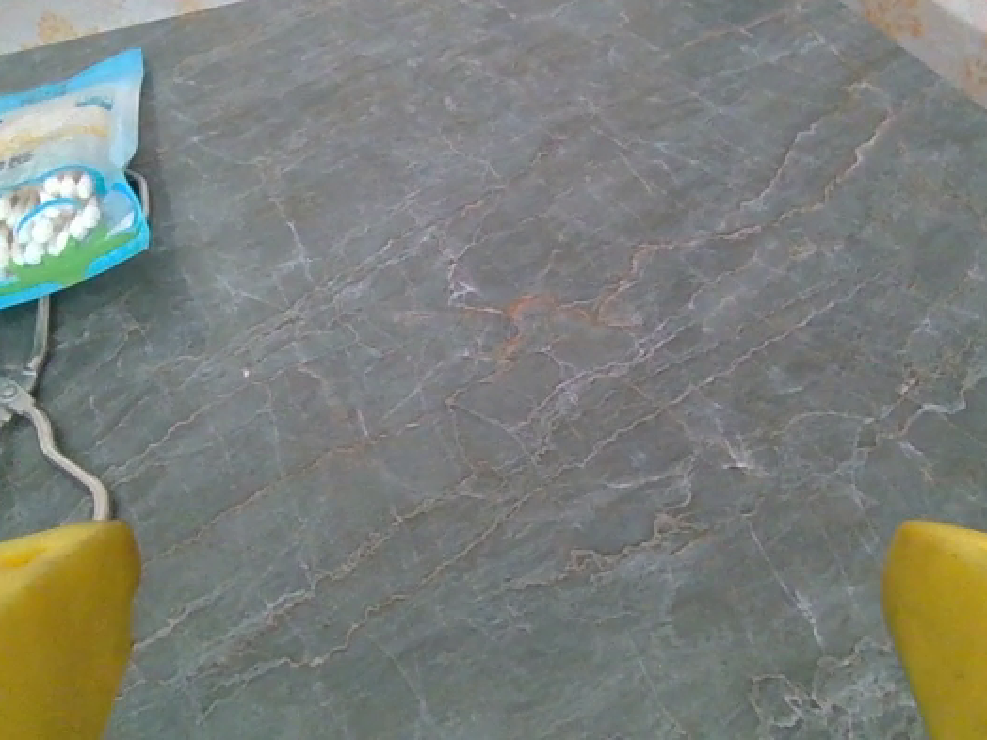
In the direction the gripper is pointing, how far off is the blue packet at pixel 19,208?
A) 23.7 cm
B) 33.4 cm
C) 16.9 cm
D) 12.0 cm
C)
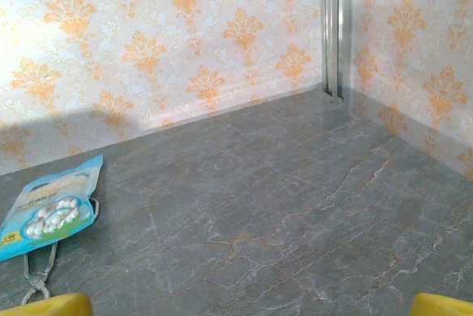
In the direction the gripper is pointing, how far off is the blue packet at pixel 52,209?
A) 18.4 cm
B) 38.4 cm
A)
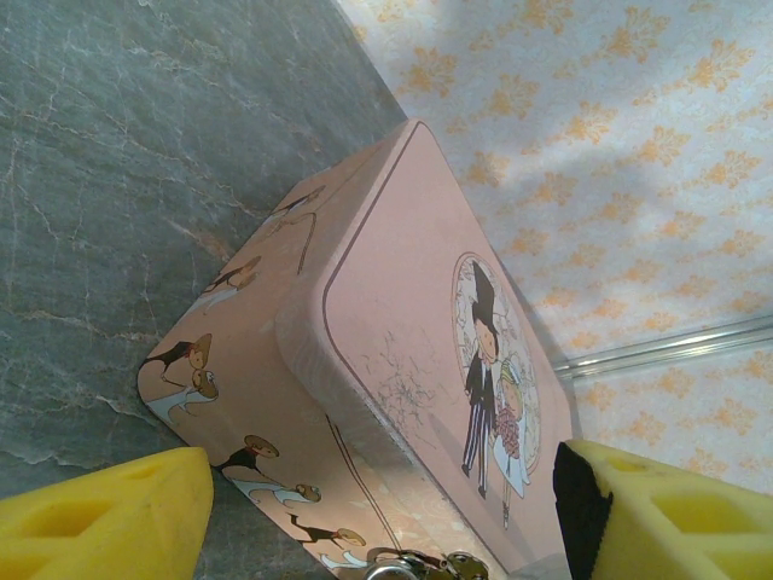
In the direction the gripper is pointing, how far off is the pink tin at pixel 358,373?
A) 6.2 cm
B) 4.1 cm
B)
